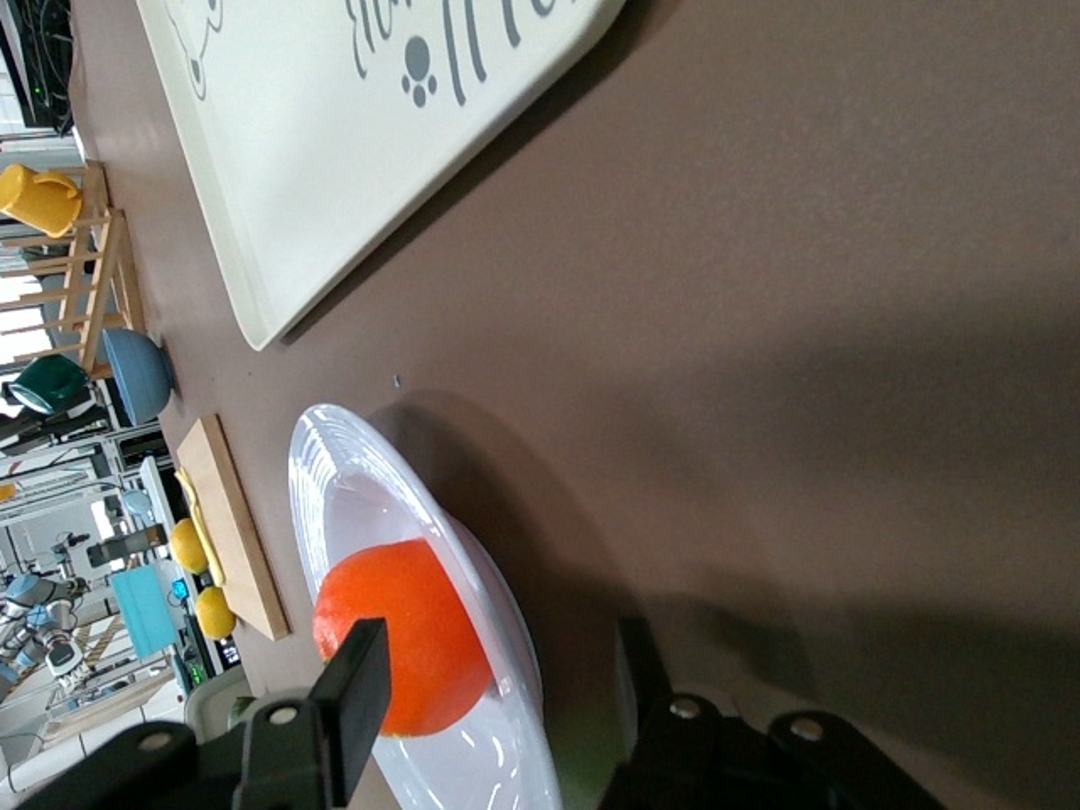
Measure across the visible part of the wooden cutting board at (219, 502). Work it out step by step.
Real size ≈ 23.4 cm
Edge pixels: (194, 427), (264, 634)
Apparent size = √((264 - 194)² + (634 - 427)²) = 219 px
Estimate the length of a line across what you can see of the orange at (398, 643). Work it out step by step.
Real size ≈ 6.9 cm
Edge pixels: (354, 556), (441, 729)
Apparent size = √((441 - 354)² + (729 - 556)²) = 194 px
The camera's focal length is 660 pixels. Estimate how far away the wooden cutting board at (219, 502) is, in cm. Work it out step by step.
Distance from the camera = focal length · real size / apparent size = 660 · 23.4 / 219 = 70.5 cm
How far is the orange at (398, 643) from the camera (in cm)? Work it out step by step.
Distance from the camera = focal length · real size / apparent size = 660 · 6.9 / 194 = 23.5 cm
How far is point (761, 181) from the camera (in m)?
0.120
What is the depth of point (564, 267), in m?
0.171
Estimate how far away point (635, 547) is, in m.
0.178
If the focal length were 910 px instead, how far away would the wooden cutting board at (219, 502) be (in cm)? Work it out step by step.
Distance from the camera = focal length · real size / apparent size = 910 · 23.4 / 219 = 97.2 cm
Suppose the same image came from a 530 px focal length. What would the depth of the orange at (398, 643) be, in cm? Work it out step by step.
Distance from the camera = focal length · real size / apparent size = 530 · 6.9 / 194 = 18.9 cm
